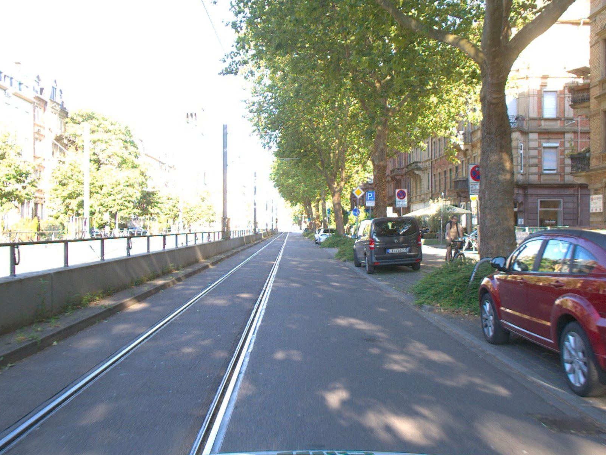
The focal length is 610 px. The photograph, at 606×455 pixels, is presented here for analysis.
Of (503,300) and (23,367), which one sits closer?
(23,367)

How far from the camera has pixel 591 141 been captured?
33028 millimetres

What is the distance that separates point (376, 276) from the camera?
843 inches

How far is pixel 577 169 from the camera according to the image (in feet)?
112

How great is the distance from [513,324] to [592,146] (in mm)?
28814

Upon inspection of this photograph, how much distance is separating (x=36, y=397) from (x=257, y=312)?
642 cm

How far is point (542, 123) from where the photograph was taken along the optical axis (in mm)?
46819

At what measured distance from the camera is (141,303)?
42.7 ft

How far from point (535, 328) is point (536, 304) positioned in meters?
0.29

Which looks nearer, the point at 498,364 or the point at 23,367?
the point at 23,367

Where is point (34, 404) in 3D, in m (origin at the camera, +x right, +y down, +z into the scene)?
(-2.65, 1.66, 6.00)

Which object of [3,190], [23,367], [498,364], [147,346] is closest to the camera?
[23,367]

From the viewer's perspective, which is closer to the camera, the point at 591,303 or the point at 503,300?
the point at 591,303

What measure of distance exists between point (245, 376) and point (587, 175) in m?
31.2

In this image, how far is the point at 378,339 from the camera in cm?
940

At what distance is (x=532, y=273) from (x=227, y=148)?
28899 mm

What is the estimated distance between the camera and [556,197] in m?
46.9

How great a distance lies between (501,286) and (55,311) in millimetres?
6326

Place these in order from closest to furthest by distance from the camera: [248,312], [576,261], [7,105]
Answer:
[576,261] → [248,312] → [7,105]

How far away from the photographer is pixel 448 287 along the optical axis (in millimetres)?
11831

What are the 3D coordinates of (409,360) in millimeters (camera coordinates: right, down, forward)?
(1373, 1629, 7890)

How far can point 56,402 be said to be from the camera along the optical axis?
6070mm

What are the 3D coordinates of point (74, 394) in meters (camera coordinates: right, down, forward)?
(-2.39, 1.67, 6.37)
